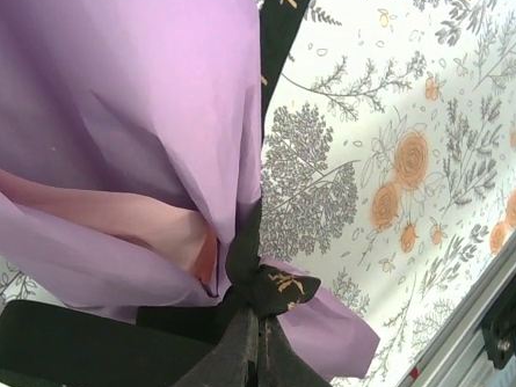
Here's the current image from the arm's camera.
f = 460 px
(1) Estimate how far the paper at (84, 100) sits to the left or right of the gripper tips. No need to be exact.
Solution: left 5 centimeters
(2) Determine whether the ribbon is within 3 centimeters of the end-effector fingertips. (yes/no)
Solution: yes
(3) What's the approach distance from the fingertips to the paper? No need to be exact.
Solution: 4 centimeters
